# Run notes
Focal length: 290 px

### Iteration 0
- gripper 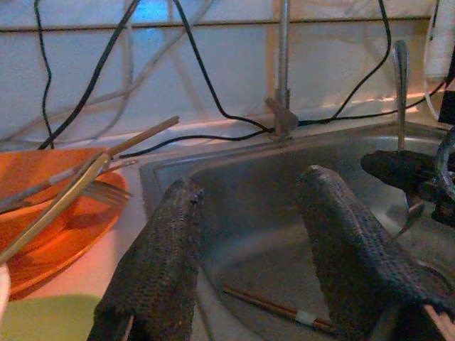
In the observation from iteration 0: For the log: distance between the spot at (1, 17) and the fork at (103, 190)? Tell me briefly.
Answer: 287 millimetres or so.

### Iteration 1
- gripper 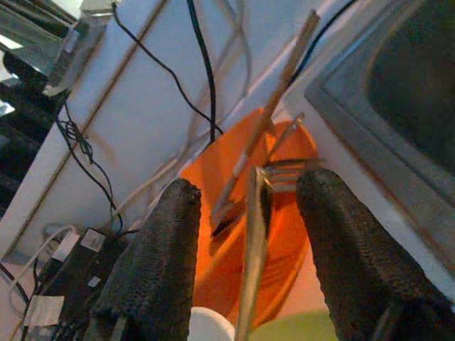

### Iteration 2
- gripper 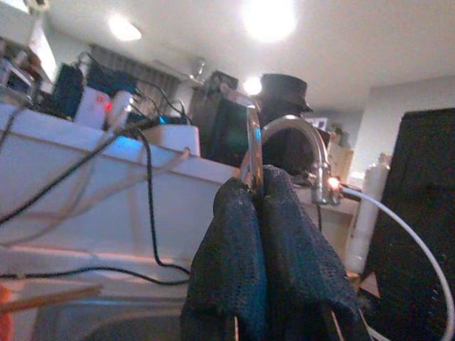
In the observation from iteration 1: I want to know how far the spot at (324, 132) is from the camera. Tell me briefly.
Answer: Estimated at 277 millimetres.
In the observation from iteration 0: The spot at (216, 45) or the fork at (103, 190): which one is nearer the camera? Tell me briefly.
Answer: The fork at (103, 190) is the nearer one.
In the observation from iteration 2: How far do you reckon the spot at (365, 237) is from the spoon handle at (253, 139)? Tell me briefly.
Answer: About 589 millimetres.
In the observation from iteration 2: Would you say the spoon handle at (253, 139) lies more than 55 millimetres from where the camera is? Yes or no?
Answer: Yes.
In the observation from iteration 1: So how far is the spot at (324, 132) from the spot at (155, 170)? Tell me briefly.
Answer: Just about 295 millimetres.
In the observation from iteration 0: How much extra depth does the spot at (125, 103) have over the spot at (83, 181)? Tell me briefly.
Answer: By about 228 millimetres.
